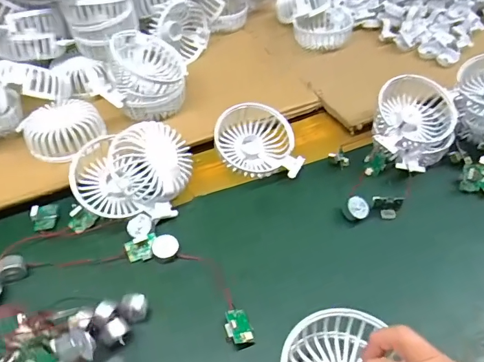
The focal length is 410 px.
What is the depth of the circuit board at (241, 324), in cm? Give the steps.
Edge pixels: (237, 309), (237, 345)
Real size ≈ 3.0 cm
Size in pixels = 345 − 309 = 36 px
Depth = focal length × real size ÷ size in pixels = 410 × 3.0 ÷ 36 = 34.2 cm
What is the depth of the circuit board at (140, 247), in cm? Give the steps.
Edge pixels: (124, 247), (156, 236)
Real size ≈ 3.3 cm
Size in pixels = √((156 − 124)² + (247 − 236)²) = 34 px
Depth = focal length × real size ÷ size in pixels = 410 × 3.3 ÷ 34 = 39.8 cm
